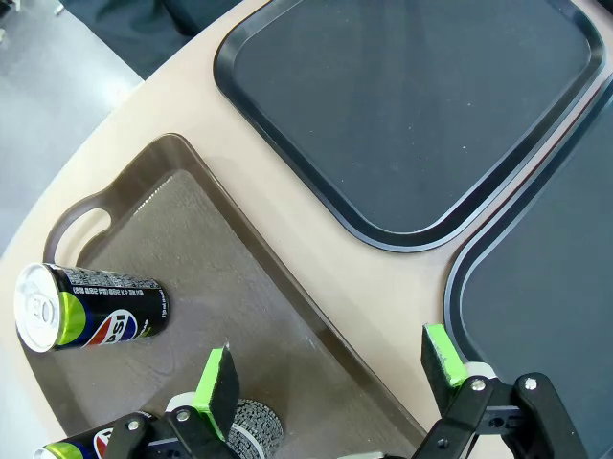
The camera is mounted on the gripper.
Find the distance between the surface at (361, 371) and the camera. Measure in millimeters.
220 mm.
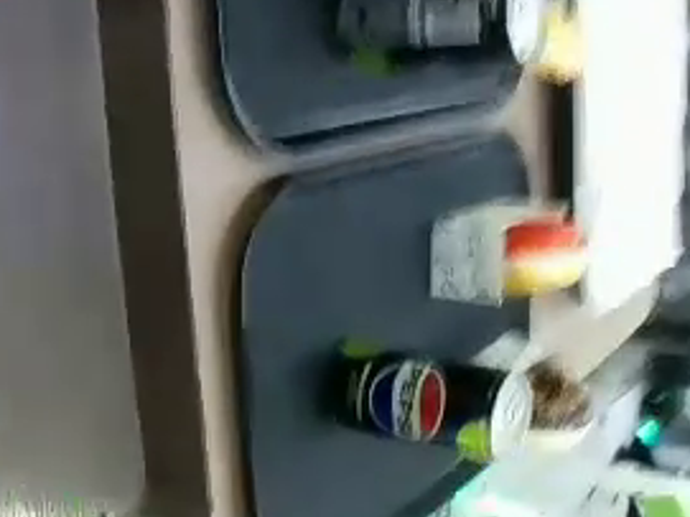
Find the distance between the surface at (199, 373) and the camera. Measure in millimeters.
416 mm.
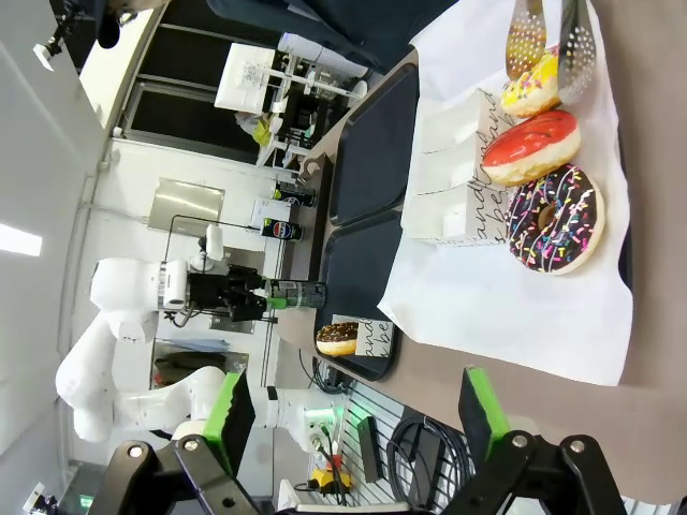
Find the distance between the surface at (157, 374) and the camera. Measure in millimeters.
3199 mm.
